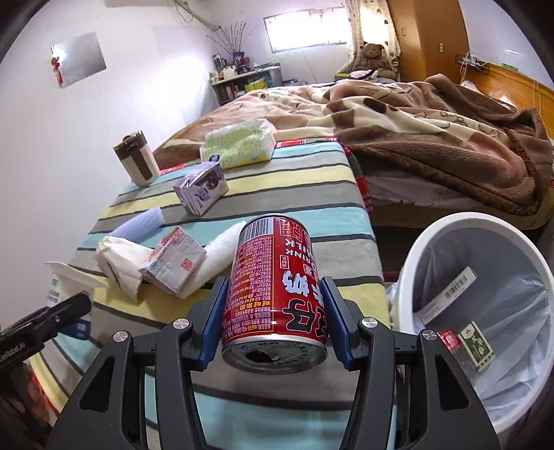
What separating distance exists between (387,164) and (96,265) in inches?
23.92

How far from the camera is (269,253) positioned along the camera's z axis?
0.105m

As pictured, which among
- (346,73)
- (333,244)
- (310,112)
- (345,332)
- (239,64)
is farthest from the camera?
(239,64)

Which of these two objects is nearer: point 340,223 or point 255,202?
point 340,223

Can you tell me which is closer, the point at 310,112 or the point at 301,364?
the point at 301,364

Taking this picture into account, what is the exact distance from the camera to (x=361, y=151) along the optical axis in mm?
404

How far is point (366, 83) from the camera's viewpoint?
64.2cm

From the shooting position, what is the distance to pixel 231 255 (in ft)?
0.656

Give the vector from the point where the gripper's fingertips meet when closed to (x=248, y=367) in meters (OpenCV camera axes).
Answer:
(-0.013, 0.031, -0.041)

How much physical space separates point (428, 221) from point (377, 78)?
206.2cm

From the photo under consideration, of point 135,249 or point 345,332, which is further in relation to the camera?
point 135,249

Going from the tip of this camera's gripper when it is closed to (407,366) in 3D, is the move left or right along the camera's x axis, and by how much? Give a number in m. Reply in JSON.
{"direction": "right", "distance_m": 0.053}

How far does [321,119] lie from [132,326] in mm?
677

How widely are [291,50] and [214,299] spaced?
109.67 inches

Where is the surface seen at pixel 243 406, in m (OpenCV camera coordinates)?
(-0.020, 0.127, 0.113)

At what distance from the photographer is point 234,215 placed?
0.904ft

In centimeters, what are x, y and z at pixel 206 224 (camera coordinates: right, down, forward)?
(-8.7, -0.6, 27.6)

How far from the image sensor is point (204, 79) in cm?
183.7

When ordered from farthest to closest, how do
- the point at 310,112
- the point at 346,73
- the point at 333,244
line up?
the point at 346,73 > the point at 310,112 > the point at 333,244

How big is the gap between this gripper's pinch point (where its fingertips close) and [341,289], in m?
0.069

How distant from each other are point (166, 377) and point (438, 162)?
0.535 m

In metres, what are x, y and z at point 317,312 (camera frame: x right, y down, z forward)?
(0.020, 0.035, 0.085)

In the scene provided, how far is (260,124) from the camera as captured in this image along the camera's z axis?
361 mm

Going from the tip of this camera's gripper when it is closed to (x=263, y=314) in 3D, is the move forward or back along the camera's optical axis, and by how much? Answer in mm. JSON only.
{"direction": "back", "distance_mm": 52}

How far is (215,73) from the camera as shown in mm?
1920

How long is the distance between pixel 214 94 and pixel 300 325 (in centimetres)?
261.9

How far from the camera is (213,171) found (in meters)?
0.294
